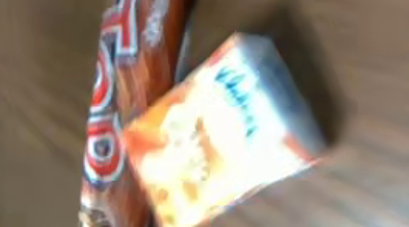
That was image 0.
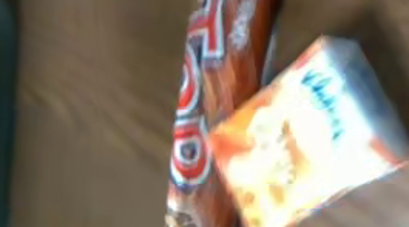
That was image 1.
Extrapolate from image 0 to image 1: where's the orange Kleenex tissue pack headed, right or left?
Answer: right
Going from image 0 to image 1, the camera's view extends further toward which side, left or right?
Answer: left
